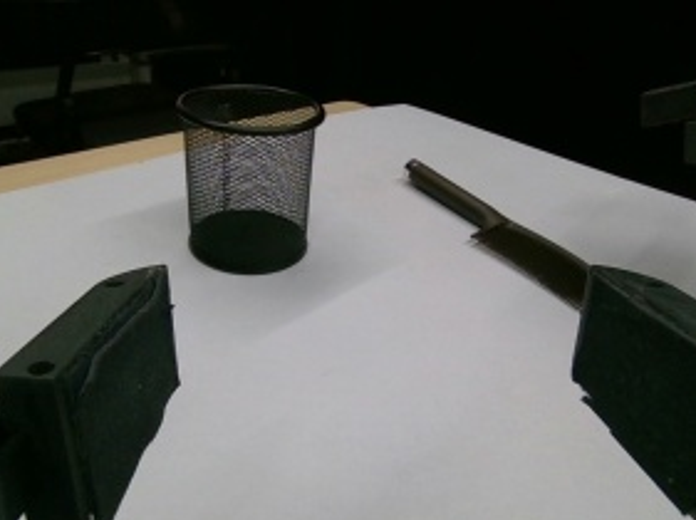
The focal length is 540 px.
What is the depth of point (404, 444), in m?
0.25
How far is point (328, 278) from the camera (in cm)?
36.2
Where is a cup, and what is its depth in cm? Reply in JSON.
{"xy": [263, 167], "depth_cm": 31.4}
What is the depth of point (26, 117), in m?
1.15
